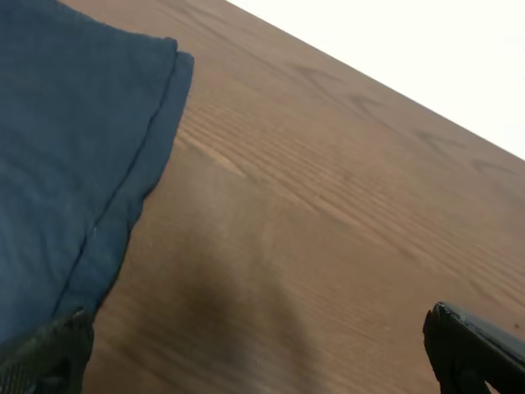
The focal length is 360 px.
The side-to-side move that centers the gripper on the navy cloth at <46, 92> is 172 mm to the left.
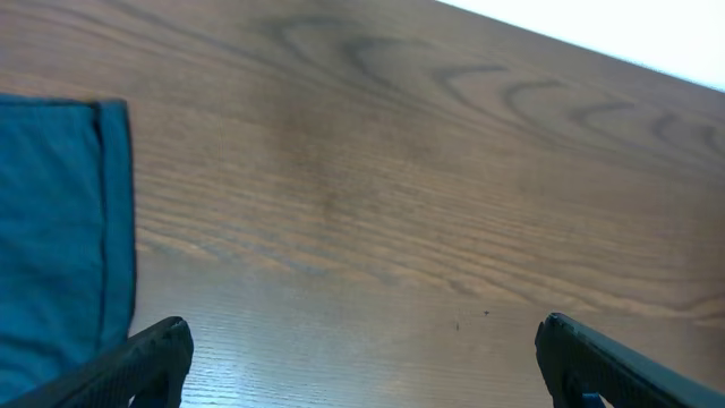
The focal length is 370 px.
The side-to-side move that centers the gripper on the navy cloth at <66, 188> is 262 mm to the left.
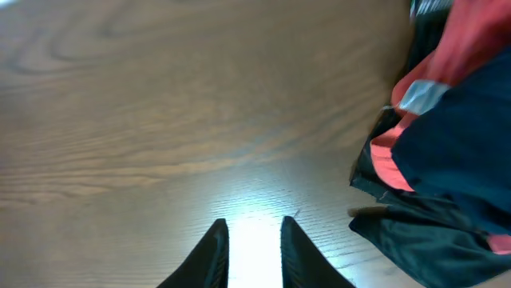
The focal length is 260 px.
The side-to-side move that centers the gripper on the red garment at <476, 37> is 188 mm to the right.
